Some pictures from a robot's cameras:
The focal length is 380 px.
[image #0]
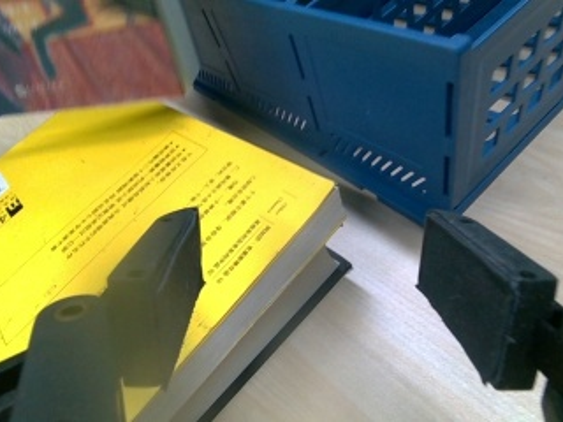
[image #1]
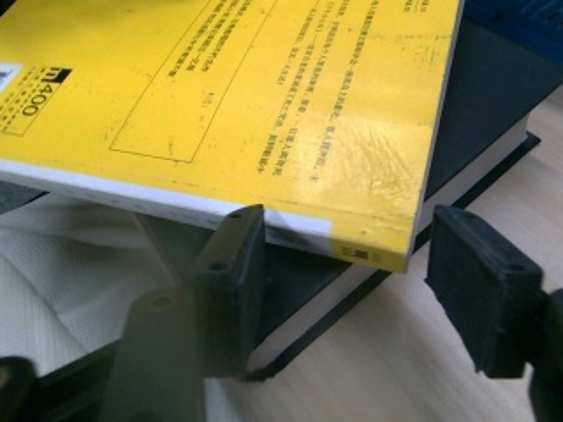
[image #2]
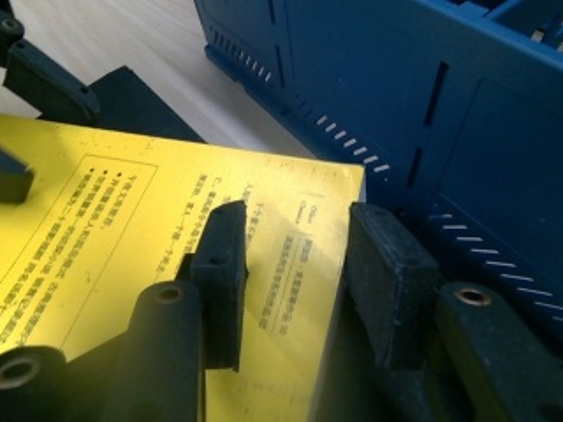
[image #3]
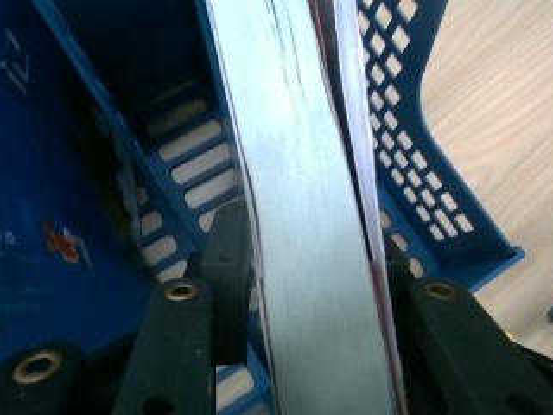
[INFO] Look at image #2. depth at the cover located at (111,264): 99 mm
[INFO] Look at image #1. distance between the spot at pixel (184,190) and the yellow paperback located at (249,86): 40 mm
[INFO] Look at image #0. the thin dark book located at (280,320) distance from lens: 176 mm
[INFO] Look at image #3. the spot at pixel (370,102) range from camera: 286 mm
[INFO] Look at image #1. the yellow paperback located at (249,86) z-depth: 119 mm
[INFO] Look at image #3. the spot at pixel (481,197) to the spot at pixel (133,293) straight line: 299 mm
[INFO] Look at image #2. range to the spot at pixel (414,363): 74 mm
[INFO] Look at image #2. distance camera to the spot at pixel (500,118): 99 mm
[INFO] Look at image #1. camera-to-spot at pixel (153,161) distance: 129 mm
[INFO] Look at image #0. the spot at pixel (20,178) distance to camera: 227 mm
